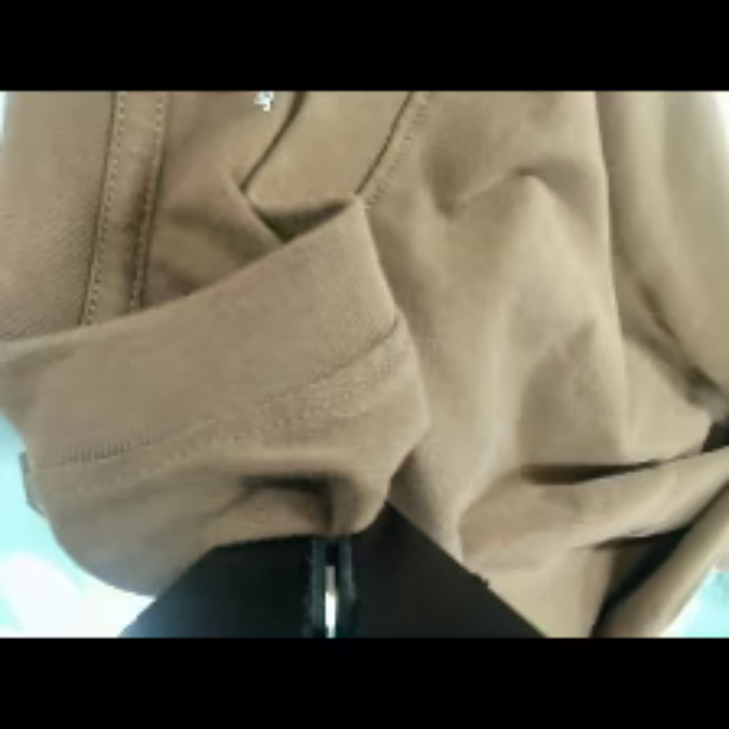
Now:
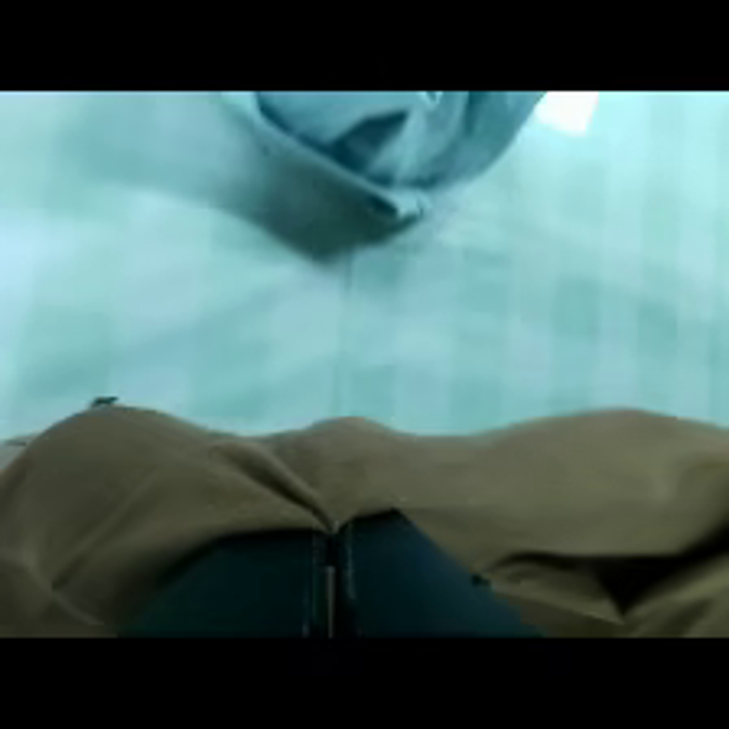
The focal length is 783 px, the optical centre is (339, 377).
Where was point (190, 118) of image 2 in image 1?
out of view
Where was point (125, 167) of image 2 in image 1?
out of view
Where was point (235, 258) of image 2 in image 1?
out of view
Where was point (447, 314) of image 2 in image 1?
out of view
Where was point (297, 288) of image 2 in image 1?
out of view
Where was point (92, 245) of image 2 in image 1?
out of view
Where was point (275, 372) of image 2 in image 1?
out of view
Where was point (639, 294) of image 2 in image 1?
out of view
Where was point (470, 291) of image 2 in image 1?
out of view
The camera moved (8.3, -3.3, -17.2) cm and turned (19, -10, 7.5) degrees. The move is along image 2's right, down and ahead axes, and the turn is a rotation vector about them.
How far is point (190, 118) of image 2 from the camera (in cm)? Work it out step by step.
Same point in image 1: out of view, so can't triangulate
Depth ≈ 38.7 cm
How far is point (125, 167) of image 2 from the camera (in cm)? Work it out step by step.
Same point in image 1: out of view, so can't triangulate
Depth ≈ 36.9 cm
